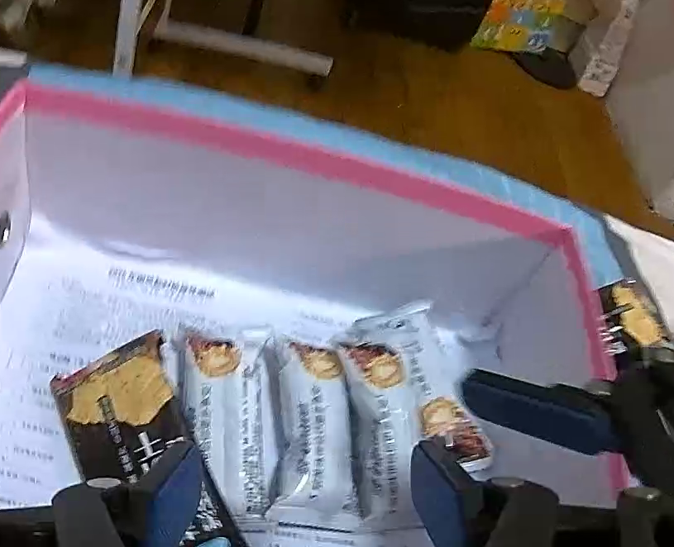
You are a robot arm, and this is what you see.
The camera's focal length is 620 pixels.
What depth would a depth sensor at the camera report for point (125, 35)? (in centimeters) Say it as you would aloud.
eighty centimetres
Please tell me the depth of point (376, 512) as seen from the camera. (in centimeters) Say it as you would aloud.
twenty-eight centimetres
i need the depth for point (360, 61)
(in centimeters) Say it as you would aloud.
one hundred thirty-five centimetres
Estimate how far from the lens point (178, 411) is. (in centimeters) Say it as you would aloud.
twenty-six centimetres
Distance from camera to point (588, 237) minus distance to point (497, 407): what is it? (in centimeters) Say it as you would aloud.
thirty centimetres
